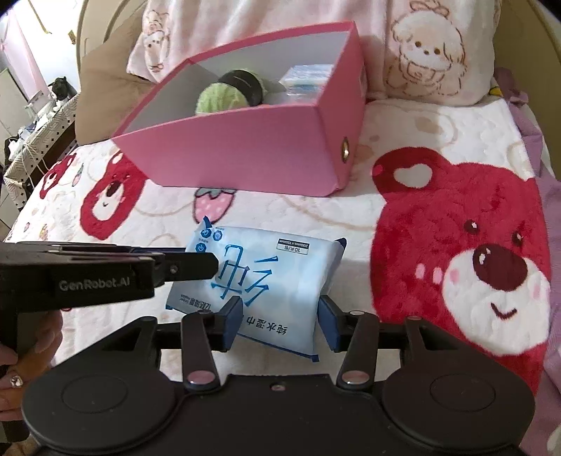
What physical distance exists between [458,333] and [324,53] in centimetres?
34.0

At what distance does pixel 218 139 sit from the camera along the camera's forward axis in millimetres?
212

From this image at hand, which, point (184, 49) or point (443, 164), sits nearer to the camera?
point (443, 164)

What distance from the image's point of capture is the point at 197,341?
0.07 m

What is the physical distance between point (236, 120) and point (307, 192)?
0.315 ft

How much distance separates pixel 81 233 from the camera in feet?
1.24

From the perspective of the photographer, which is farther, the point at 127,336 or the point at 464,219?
the point at 464,219

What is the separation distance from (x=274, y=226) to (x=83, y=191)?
512mm

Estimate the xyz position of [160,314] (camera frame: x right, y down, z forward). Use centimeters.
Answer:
(-11.6, 7.2, 23.3)

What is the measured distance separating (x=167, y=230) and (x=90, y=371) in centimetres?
26.5

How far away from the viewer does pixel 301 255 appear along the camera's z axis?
0.14 m

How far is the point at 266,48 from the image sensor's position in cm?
28.8

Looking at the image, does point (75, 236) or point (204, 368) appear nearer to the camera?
point (204, 368)

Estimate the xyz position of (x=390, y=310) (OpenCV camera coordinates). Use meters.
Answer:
(0.078, 0.047, 0.163)

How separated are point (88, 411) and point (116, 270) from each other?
0.08 m

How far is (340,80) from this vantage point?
0.18m

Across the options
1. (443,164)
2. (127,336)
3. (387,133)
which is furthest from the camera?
(387,133)

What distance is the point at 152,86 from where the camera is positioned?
0.43 meters

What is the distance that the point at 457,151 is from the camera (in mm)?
201

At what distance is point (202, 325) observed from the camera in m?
0.09

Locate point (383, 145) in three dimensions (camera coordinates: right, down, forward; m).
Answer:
(0.110, -0.101, 0.243)

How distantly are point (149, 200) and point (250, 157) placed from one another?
0.20m

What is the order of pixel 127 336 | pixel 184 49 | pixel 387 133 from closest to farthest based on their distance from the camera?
pixel 127 336 → pixel 387 133 → pixel 184 49
